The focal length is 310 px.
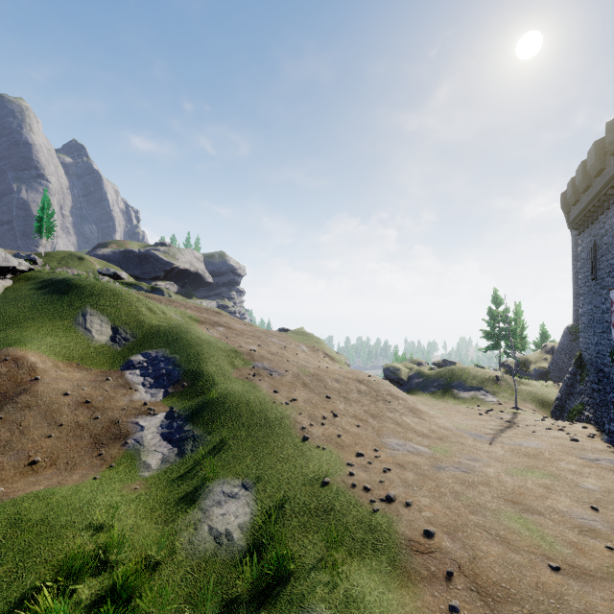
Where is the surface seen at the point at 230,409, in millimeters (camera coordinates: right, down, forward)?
(-3674, 4922, 14789)

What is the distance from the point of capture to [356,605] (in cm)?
622

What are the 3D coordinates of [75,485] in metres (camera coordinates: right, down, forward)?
(-7.64, 5.90, 10.12)

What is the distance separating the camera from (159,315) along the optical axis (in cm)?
2659

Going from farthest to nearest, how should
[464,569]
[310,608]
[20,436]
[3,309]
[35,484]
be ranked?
[3,309] → [20,436] → [35,484] → [464,569] → [310,608]

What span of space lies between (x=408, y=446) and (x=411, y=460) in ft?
4.57

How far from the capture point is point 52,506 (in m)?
8.91

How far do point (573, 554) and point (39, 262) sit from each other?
196ft

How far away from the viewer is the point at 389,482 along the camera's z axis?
1060cm

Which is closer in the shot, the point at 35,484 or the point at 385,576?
the point at 385,576

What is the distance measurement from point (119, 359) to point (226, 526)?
15.3m

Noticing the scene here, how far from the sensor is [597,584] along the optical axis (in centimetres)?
656

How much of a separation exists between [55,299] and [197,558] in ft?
74.3

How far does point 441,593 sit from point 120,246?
79.1 metres

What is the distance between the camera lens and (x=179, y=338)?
22.5 meters

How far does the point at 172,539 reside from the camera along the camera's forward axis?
8.65 meters

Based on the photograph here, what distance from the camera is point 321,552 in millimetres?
7949

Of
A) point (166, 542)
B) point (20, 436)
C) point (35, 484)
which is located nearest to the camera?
point (166, 542)

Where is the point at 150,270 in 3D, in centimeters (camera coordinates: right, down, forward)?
(-3236, -762, 6334)

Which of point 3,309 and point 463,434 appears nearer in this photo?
point 463,434

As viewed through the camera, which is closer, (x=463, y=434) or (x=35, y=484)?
(x=35, y=484)

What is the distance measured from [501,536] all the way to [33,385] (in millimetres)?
19713

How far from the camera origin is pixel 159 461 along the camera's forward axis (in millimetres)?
12008
